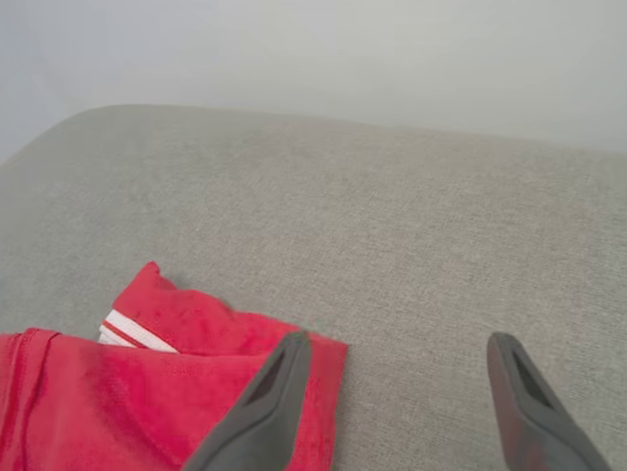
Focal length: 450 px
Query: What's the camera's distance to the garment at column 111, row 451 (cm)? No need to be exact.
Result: 23 centimetres
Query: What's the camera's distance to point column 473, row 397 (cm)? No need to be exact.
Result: 24 centimetres
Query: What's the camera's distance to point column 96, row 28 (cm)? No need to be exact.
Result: 86 centimetres
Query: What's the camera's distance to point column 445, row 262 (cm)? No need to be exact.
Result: 31 centimetres
